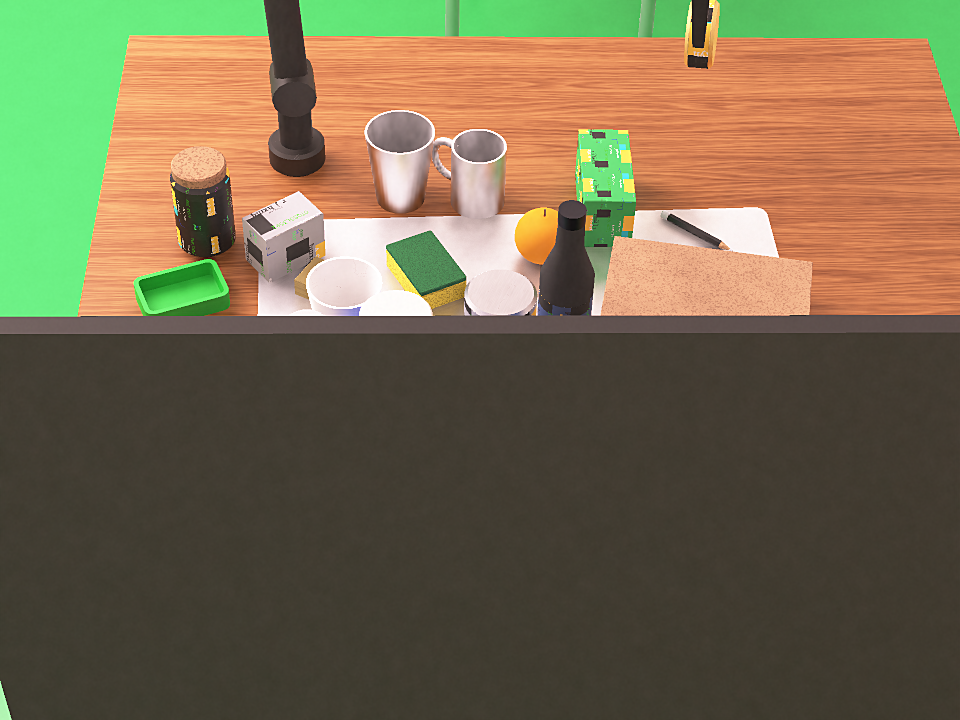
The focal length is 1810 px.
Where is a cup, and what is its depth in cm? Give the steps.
Location: (400, 158)
Edges: (400, 110), (400, 213)
Apparent span = 213 - 110 = 103 px
Real span ≈ 12.6 cm
Distance = focal length * real span / apparent span = 1810 * 12.6 / 103 = 221.4 cm
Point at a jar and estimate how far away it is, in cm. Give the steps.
Location: (202, 201)
Edges: (196, 146), (208, 256)
Apparent span = sqrt((208 - 196)^2 + (256 - 146)^2) = 111 px
Real span ≈ 13.4 cm
Distance = focal length * real span / apparent span = 1810 * 13.4 / 111 = 218.5 cm
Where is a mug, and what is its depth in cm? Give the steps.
Location: (475, 172)
Edges: (469, 130), (469, 217)
Apparent span = 217 - 130 = 87 px
Real span ≈ 10.7 cm
Distance = focal length * real span / apparent span = 1810 * 10.7 / 87 = 222.6 cm
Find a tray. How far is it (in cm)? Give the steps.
Location: (183, 291)
Edges: (138, 304), (225, 282)
Apparent span = sqrt((225 - 138)^2 + (304 - 282)^2) = 90 px
Real span ≈ 10.6 cm
Distance = focal length * real span / apparent span = 1810 * 10.6 / 90 = 213.2 cm
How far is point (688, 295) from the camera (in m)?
2.073
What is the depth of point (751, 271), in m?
2.104
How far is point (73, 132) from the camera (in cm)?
352.7
